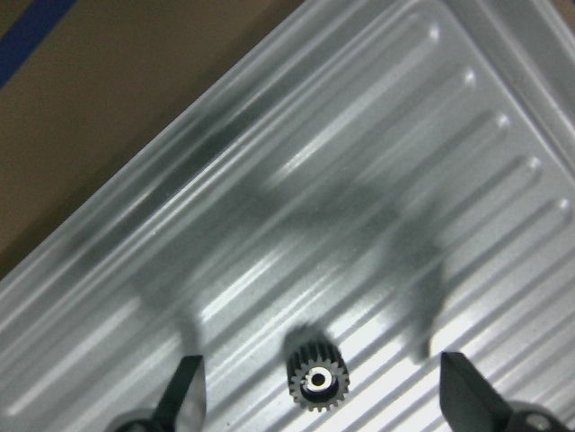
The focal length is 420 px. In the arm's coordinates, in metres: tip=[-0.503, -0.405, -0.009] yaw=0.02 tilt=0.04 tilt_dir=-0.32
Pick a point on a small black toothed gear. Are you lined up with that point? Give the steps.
Small black toothed gear: at (318, 377)
Where the gripper would land: (320, 369)
Gap right in the image ~ -0.003 m
Gap up in the image ~ 0.005 m
Image right, in the arm's axes = (cos(yaw), sin(yaw)) = (cos(0.02), sin(0.02)) = (1.000, 0.020)
Image up, in the arm's axes = (-sin(yaw), cos(yaw)) = (-0.020, 1.000)
Move = gap right * image right + gap up * image up = -0.003 * (1.000, 0.020) + 0.005 * (-0.020, 1.000) = (-0.003, 0.005) m
Target = tip + move = (-0.503, -0.405) + (-0.003, 0.005) = (-0.506, -0.400) m
Length of the move = sqrt((-0.003)**2 + 0.005**2) = 0.006 m
Lined up (within 0.02 m)? 0.006 < 0.02, so yes
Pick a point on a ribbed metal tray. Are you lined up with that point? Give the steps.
Ribbed metal tray: at (366, 186)
Where the gripper would land: (320, 369)
Gap right in the image ~ 0.014 m
Gap up in the image ~ 0.071 m
Image right, in the arm's axes = (cos(yaw), sin(yaw)) = (cos(0.02), sin(0.02)) = (1.000, 0.020)
Image up, in the arm's axes = (-sin(yaw), cos(yaw)) = (-0.020, 1.000)
Move = gap right * image right + gap up * image up = 0.014 * (1.000, 0.020) + 0.071 * (-0.020, 1.000) = (0.013, 0.071) m
Target = tip + move = (-0.503, -0.405) + (0.013, 0.071) = (-0.490, -0.334) m
Length of the move = sqrt(0.013**2 + 0.071**2) = 0.072 m
Lined up (within 0.02 m)? 0.072 >= 0.02, so no
